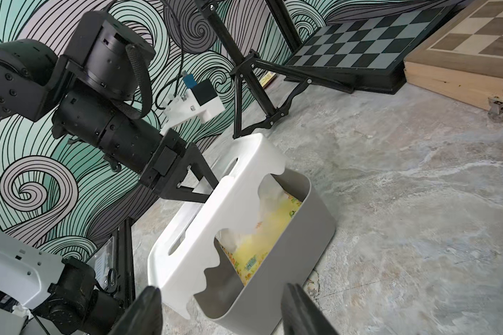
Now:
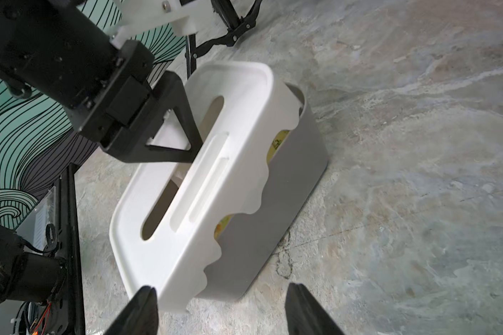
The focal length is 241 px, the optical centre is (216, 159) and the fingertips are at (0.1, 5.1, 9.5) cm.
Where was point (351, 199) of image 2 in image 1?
[369, 258]
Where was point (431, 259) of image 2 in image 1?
[434, 310]
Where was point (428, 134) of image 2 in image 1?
[428, 209]
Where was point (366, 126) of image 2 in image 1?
[379, 199]
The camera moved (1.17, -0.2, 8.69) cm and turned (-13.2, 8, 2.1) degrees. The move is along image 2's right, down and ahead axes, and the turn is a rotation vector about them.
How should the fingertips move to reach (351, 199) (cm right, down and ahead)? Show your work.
In image 1: (369, 258)
Lens distortion: small
Without the rotation = (369, 258) rotated by (13.2, -8, -2.1) degrees = (320, 189)
Disparity in x = 320 - 351 = -31 px
Pixels from centre = 320 - 216 = 104 px
Depth = (focal length · move right - pixels from centre · move ahead) / disparity = (241 · 1.17 - 104 · 8.69) / (-31) = (281.97 - 903.76) / (-31) = -621.79 / (-31) = 20.1 cm
Right of the camera ≈ 11.2 cm
Down from the camera ≈ 3.1 cm
From the fingertips = (right, down, depth) - fingertips = (11.2, 3.1, 20.1) - (0.1, 5.1, 9.5) = (11.1, -2.0, 10.6) cm
Between the fingers? no
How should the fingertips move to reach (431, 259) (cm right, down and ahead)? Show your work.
In image 1: (434, 310)
Lens distortion: small
Without the rotation = (434, 310) rotated by (13.2, -8, -2.1) degrees = (366, 225)
Disparity in x = 366 - 431 = -65 px
Pixels from centre = 366 - 216 = 150 px
Depth = (focal length · move right - pixels from centre · move ahead) / disparity = (241 · 1.17 - 150 · 8.69) / (-65) = (281.97 - 1303.5) / (-65) = -1021.53 / (-65) = 15.7 cm
Right of the camera ≈ 14.0 cm
Down from the camera ≈ 6.1 cm
From the fingertips = (right, down, depth) - fingertips = (14.0, 6.1, 15.7) - (0.1, 5.1, 9.5) = (13.9, 1.0, 6.2) cm
Between the fingers? no
